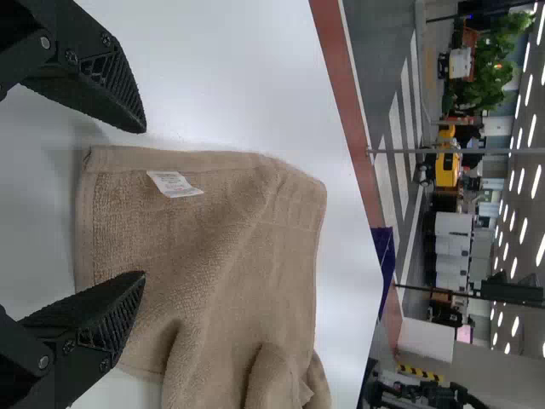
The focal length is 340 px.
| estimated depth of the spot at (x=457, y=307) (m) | 9.25 |
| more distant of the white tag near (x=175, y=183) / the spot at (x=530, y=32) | spot at (x=530, y=32) |
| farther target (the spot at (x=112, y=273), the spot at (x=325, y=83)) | spot at (x=325, y=83) |
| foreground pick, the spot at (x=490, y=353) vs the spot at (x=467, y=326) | spot at (x=490, y=353) |
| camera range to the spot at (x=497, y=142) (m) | 10.18 |
